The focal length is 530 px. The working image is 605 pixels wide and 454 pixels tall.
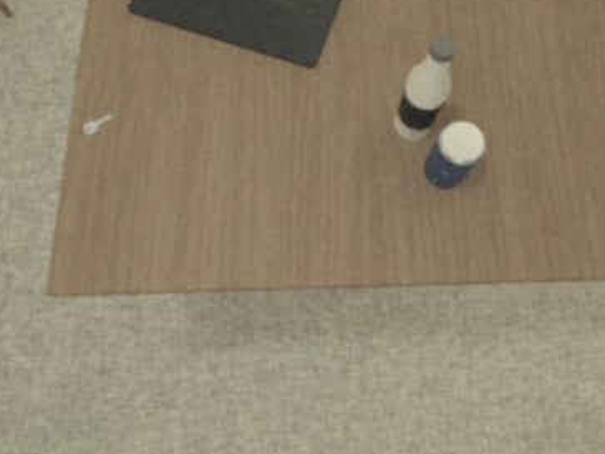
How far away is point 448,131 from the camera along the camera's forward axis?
70.5 cm

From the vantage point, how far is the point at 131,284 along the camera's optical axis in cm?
79.9

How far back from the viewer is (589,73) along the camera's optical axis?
33.45 inches

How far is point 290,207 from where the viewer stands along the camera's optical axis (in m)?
0.816

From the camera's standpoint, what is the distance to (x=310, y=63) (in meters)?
0.856

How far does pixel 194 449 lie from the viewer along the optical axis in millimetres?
1644

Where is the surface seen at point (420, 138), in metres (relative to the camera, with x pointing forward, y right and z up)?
(0.828, 0.187, 0.142)

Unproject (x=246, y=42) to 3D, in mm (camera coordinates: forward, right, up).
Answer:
(869, -93, 307)

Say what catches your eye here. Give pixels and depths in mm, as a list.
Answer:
- bottle (425, 90): 684 mm
- can (454, 154): 698 mm

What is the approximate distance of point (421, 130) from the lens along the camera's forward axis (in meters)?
0.793

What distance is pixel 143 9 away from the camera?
2.916 ft
